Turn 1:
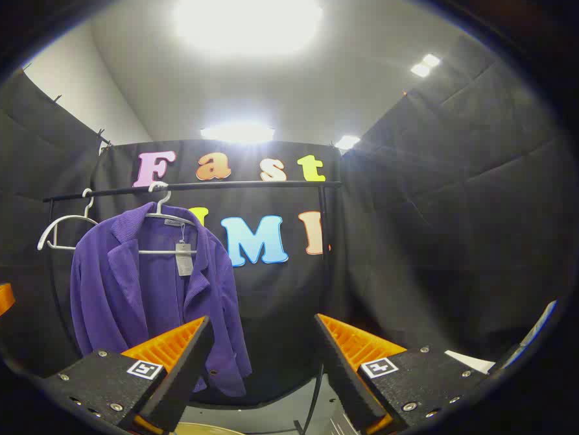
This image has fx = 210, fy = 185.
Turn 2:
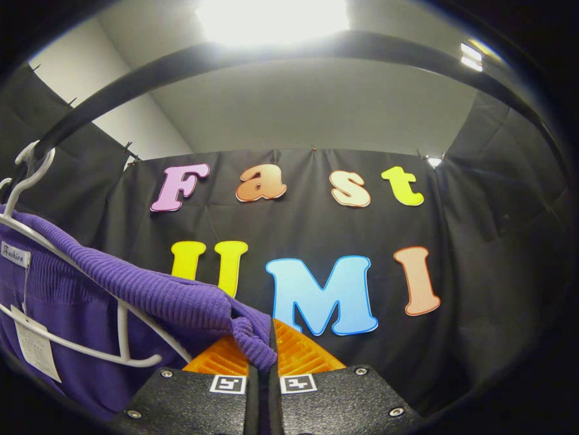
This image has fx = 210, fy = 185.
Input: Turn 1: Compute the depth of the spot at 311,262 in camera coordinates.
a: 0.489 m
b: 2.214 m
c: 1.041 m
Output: c
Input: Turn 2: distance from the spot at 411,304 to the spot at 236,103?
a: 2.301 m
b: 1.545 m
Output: a
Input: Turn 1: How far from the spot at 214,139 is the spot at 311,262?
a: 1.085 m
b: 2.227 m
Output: a
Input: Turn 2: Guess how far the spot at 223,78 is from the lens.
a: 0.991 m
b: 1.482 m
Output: b
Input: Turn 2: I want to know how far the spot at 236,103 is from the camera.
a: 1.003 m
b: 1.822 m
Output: b
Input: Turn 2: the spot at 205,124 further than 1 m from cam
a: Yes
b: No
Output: a
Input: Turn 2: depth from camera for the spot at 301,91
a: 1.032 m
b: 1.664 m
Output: b
